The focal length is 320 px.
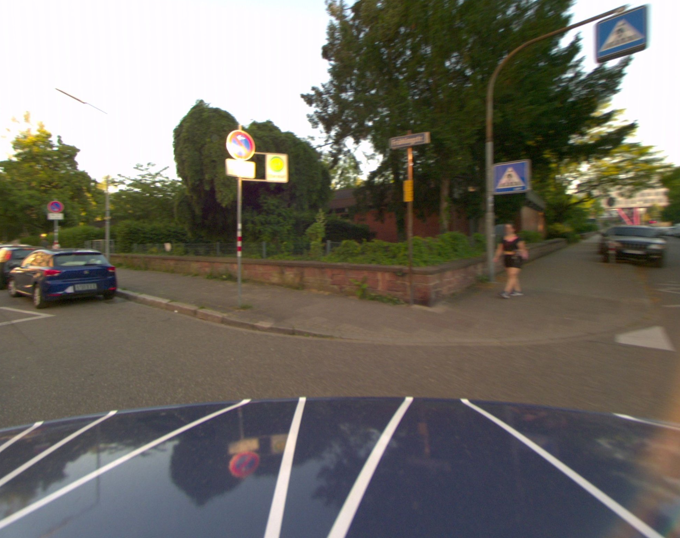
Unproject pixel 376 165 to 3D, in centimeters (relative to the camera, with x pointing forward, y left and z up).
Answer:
(1499, -168, 495)

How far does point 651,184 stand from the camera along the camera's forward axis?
30217 mm

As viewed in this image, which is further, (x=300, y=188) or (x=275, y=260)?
(x=300, y=188)

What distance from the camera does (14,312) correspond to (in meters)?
7.07

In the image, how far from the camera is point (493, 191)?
8882mm

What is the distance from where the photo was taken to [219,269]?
1022cm

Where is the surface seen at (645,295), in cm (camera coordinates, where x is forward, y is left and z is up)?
(929, -780, -62)

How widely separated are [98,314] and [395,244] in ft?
56.4

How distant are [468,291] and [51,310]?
10567mm

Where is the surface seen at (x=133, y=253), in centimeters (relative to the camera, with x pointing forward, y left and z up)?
(1558, 1102, 78)

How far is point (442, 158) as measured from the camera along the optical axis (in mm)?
11967

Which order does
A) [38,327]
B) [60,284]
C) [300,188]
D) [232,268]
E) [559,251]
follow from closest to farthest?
[38,327]
[60,284]
[232,268]
[300,188]
[559,251]

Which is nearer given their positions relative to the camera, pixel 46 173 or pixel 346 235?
pixel 346 235

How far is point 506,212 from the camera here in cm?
1593

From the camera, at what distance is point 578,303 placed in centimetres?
782

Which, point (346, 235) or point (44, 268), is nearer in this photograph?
point (44, 268)

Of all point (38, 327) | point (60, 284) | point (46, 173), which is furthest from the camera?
point (46, 173)

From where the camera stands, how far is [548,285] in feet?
32.0

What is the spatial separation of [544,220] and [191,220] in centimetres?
3557

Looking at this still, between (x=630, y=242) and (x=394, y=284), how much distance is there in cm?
1338

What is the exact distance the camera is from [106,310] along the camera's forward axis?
750 centimetres

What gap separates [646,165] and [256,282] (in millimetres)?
38156

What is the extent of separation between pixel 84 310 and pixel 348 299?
6665 millimetres
